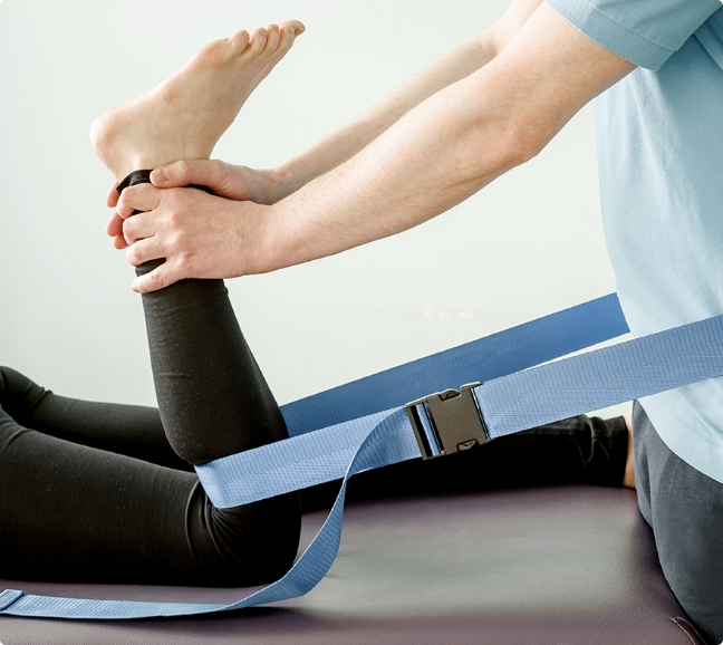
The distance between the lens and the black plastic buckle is 116cm.
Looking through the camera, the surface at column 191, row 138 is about 137cm away.
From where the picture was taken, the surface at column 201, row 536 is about 126cm away.
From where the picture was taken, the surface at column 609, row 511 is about 137cm away.
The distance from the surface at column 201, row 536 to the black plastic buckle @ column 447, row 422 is 29cm.
